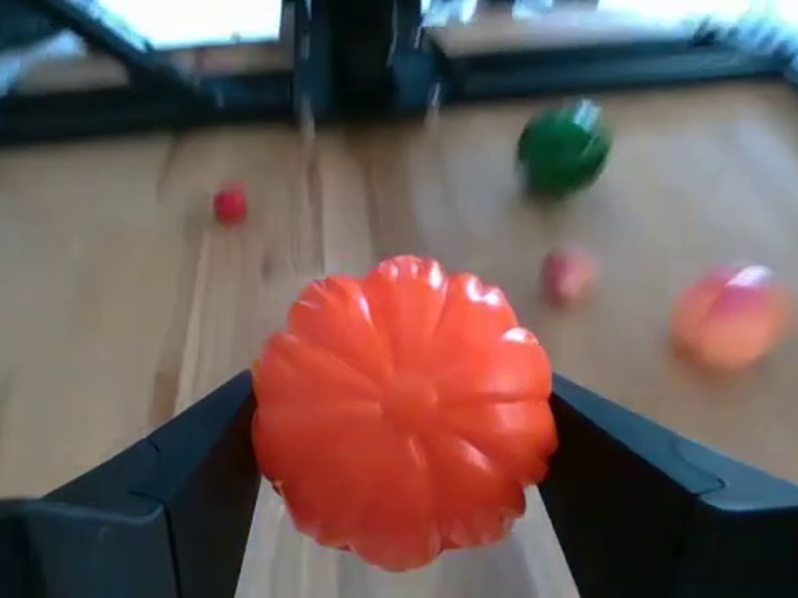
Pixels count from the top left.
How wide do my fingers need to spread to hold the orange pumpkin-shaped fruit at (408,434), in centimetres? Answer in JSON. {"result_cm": 4.9}
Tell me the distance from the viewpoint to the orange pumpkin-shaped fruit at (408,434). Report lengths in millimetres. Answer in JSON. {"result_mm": 81}
